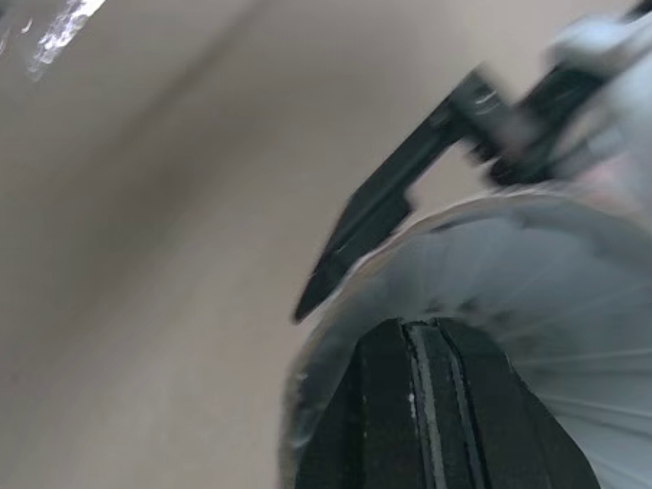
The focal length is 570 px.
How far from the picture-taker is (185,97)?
24.4 cm

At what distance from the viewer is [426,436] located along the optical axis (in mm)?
62

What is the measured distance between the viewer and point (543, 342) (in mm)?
108

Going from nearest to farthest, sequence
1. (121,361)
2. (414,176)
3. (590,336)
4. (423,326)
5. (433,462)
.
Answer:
(433,462)
(423,326)
(590,336)
(414,176)
(121,361)

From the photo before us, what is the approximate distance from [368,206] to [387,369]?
0.08 metres

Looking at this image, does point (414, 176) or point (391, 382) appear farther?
point (414, 176)

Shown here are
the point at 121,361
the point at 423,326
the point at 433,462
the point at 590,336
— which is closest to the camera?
the point at 433,462

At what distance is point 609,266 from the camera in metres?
0.10

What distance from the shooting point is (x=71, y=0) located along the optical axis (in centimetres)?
24.6

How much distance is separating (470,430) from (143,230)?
7.03 inches

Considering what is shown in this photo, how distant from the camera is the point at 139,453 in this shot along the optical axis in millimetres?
190

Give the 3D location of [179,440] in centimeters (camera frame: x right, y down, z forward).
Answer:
(-5.1, 6.8, 19.5)

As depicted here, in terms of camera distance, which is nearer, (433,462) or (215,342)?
(433,462)

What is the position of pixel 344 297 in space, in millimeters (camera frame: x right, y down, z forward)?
(3, 9, 90)

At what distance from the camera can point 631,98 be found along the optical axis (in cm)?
10.5

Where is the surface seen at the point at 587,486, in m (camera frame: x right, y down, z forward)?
(0.029, 0.027, 0.058)

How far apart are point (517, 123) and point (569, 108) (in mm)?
15

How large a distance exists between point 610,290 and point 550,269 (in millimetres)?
12

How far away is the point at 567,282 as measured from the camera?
99 millimetres

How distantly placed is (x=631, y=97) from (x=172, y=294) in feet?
0.54

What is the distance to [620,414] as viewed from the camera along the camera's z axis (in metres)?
0.10

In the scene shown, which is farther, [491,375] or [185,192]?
[185,192]

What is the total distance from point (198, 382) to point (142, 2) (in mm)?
165
